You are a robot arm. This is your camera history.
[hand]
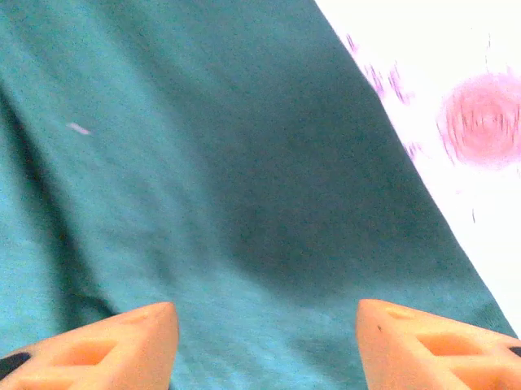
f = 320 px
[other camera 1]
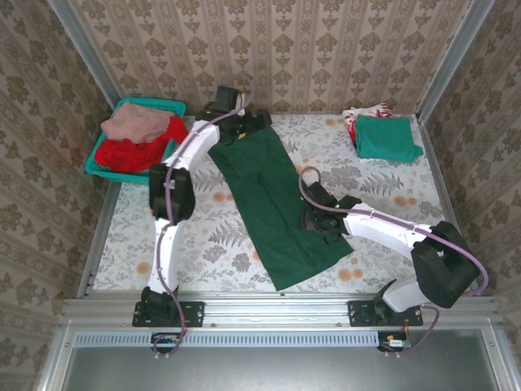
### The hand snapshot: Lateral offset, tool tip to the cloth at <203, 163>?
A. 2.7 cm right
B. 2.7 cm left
B

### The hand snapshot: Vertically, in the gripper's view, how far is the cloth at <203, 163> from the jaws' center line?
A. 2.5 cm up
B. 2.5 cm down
A

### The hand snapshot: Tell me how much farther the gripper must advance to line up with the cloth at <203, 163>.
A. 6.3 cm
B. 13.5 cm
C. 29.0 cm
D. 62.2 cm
A

